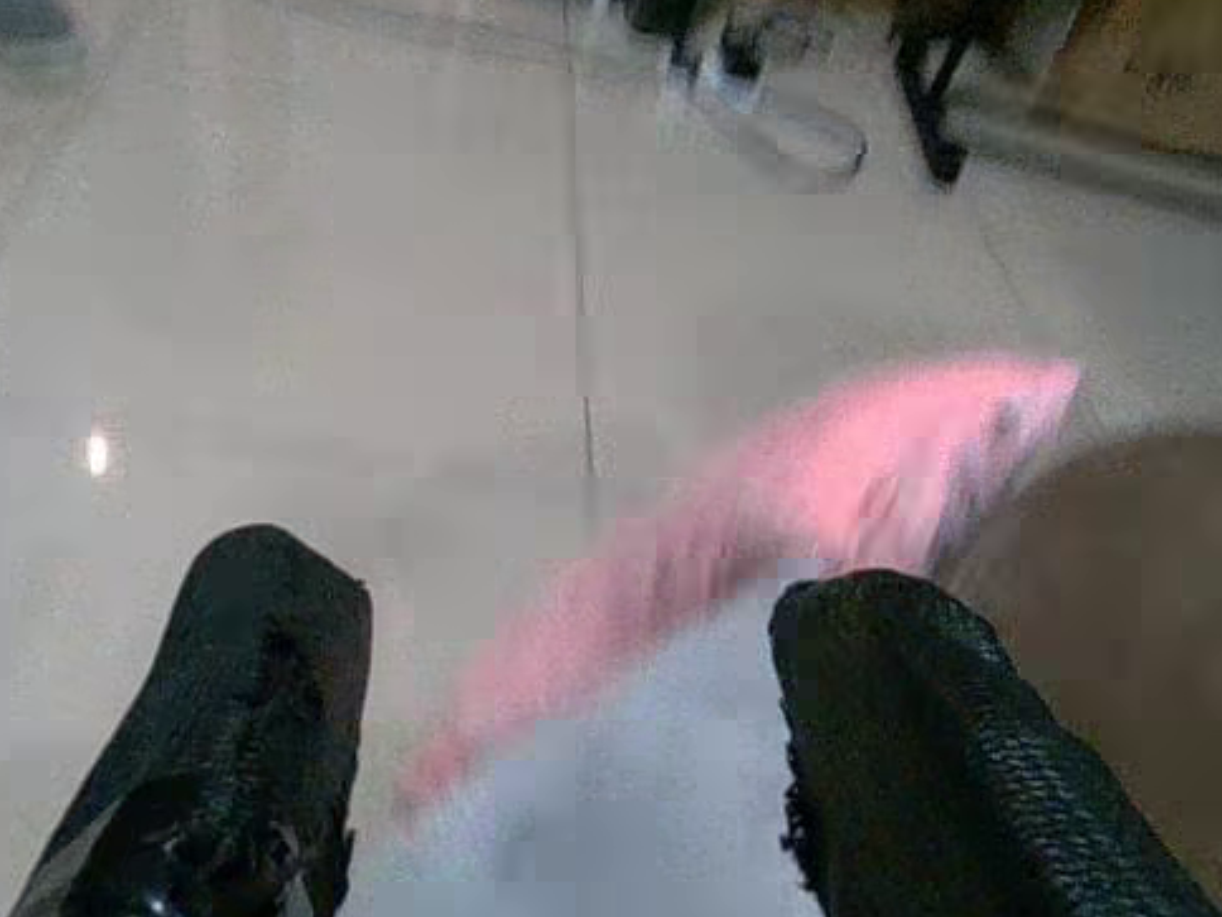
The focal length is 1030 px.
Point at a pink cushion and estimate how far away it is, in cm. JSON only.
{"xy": [874, 473], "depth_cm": 42.3}
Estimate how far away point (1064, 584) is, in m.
0.370
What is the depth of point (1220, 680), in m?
0.328
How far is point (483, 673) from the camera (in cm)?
63.2
